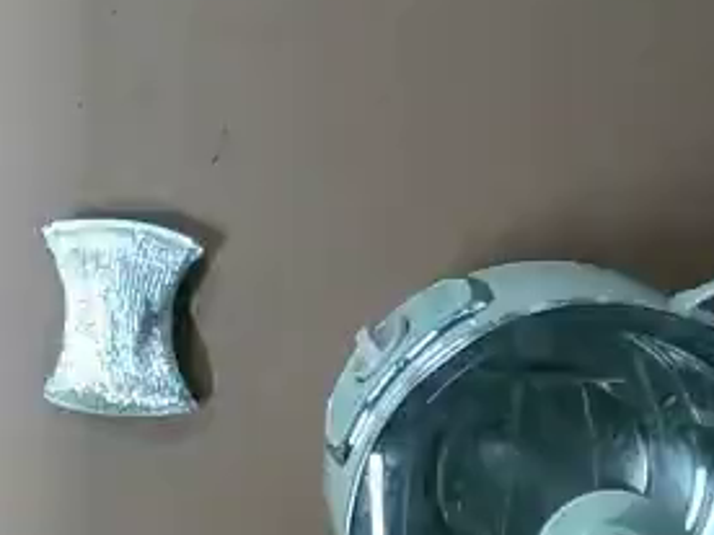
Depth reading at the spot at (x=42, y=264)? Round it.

23 inches.

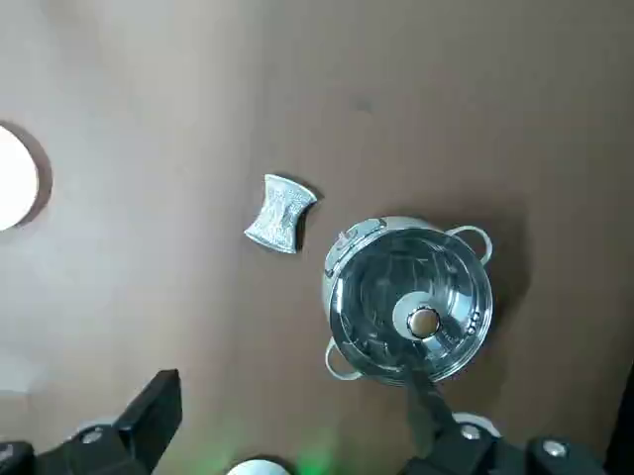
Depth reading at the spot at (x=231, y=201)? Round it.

26 inches.

